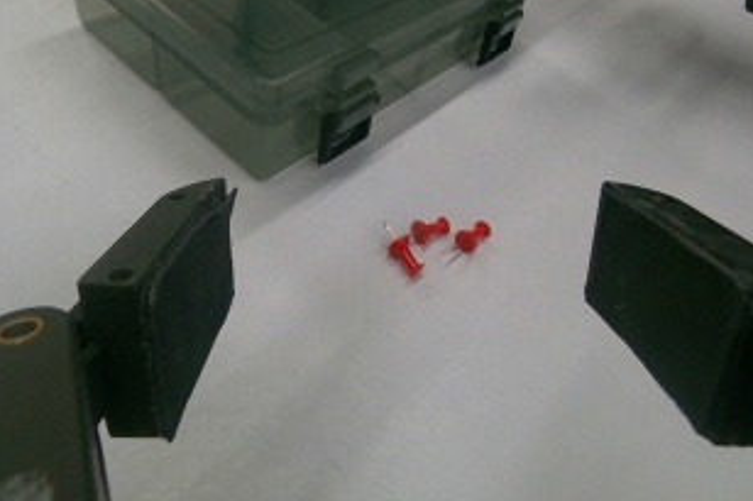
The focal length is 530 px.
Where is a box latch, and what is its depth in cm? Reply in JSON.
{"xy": [350, 103], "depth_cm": 19.7}
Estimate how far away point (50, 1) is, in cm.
25.0
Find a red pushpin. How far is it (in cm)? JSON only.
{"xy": [424, 230], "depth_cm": 19.5}
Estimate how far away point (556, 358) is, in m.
0.179
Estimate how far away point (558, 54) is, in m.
0.305
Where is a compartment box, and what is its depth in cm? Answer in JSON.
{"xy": [287, 18], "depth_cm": 19.7}
